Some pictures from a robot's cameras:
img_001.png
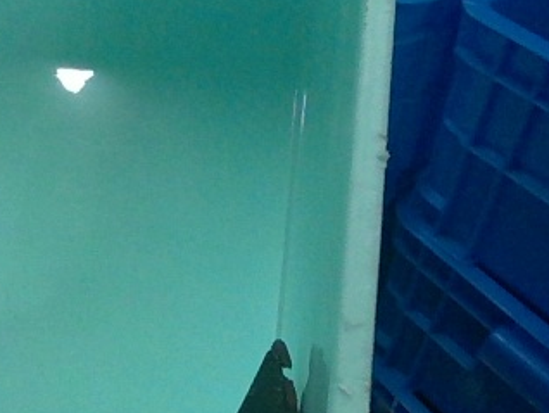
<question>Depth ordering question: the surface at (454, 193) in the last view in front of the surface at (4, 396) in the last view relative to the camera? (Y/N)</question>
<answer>N</answer>
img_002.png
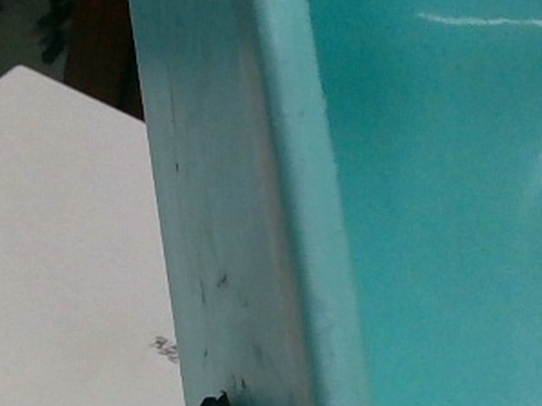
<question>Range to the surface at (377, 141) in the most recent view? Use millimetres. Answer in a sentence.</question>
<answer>The camera is 162 mm from the surface at (377, 141) in the most recent view.</answer>
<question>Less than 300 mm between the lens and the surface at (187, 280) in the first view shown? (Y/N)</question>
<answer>Y</answer>
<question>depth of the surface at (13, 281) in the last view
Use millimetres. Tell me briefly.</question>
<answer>Close to 452 mm.</answer>
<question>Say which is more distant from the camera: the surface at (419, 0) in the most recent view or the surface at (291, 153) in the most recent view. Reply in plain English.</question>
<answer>The surface at (419, 0) in the most recent view, by depth.</answer>
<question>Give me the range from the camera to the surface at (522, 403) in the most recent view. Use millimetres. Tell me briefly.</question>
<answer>Roughly 158 mm from the viewpoint.</answer>
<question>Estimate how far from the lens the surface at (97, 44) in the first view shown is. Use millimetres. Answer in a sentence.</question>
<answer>I'd say 190 mm.</answer>
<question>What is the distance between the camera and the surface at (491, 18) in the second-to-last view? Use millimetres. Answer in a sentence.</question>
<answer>I'd say 390 mm.</answer>
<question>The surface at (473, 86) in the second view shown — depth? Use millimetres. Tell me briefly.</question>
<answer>Roughly 174 mm.</answer>
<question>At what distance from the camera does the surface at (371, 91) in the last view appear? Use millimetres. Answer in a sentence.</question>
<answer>Its depth is about 165 mm.</answer>
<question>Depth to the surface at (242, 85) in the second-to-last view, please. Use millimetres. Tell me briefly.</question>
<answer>Looks like 188 mm.</answer>
